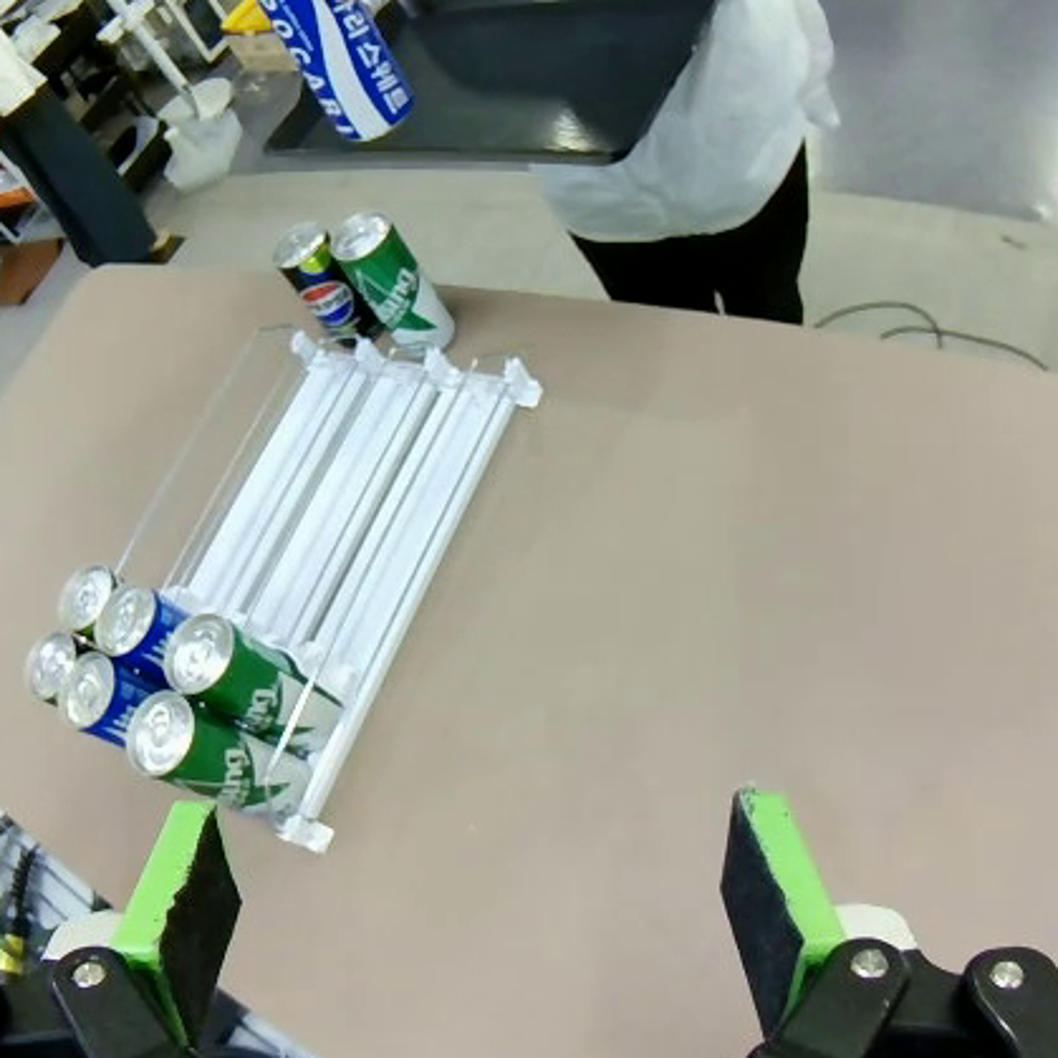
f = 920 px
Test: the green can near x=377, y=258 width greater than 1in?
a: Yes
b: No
a
